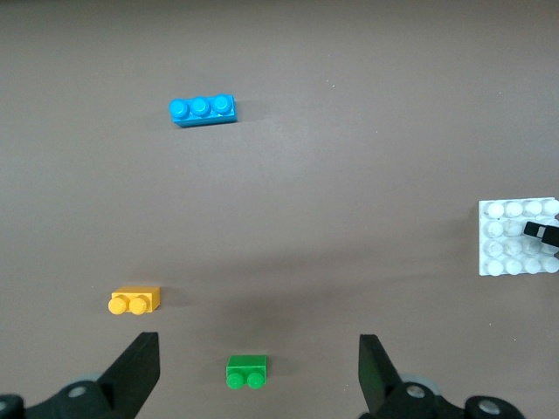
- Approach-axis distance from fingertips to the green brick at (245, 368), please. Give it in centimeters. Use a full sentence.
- The remaining forward travel before the fingers are even with the green brick at (245, 368) is 35.4cm.
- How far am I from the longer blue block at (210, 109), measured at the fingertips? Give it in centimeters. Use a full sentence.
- Measured at the fingertips, my distance to the longer blue block at (210, 109) is 41.2cm.
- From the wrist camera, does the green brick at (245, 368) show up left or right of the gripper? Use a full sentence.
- With the gripper as reference, the green brick at (245, 368) sits to the left.
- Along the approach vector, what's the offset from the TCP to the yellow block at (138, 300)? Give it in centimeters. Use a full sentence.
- The forward offset of the yellow block at (138, 300) from the gripper's fingertips along the gripper's axis is 33.7cm.
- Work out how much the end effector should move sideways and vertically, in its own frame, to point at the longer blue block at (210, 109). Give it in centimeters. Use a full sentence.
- The alignment correction needed for the longer blue block at (210, 109) in gripper coordinates is 9.6cm left and 18.6cm up.
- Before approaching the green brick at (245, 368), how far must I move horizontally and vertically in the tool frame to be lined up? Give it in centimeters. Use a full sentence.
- Aligning the claw with the green brick at (245, 368) in the end effector's frame takes 4.8cm left and 21.7cm down.
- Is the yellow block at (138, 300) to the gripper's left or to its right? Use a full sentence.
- Compared with the jaws, the yellow block at (138, 300) is off to the left.
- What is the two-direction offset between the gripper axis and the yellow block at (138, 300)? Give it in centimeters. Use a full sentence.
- To line the gripper up with the yellow block at (138, 300) in its own frame, it should move 20.8cm left and 10.0cm down.
